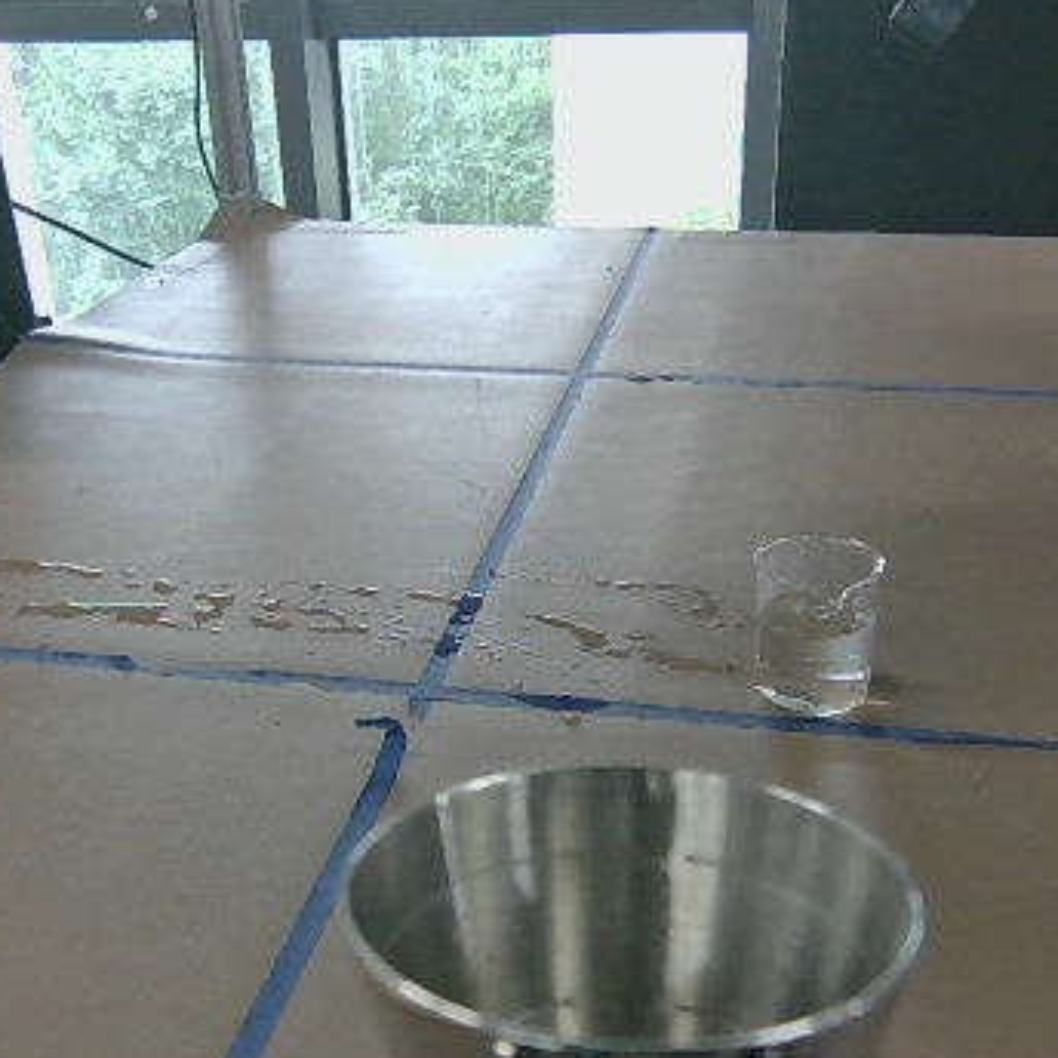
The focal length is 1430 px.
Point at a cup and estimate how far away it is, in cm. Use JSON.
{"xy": [798, 665], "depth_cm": 57.3}
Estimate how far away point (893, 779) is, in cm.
52.8
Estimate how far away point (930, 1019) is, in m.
0.419
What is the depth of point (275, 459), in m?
0.818
